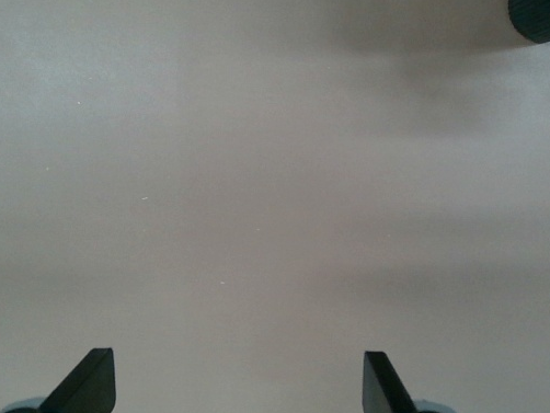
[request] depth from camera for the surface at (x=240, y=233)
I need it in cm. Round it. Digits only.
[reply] 56
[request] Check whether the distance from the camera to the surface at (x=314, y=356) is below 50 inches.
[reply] yes
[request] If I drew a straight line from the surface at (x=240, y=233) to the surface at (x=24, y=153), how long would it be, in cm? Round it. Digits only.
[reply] 30
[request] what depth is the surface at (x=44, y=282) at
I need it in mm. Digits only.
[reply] 571
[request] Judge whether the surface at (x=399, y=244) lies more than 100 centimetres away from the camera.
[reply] no
